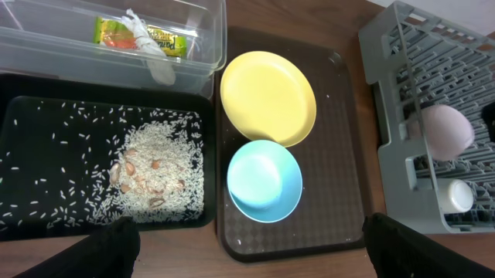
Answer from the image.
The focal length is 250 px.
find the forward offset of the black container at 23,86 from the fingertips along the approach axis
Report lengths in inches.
9.2 inches.
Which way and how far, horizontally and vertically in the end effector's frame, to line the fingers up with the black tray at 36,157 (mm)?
Move 263 millimetres left and 83 millimetres down.
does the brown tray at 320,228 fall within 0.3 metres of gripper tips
No
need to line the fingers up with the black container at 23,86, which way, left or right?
Easy: left.
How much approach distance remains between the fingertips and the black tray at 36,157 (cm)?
Approx. 19.4 centimetres.
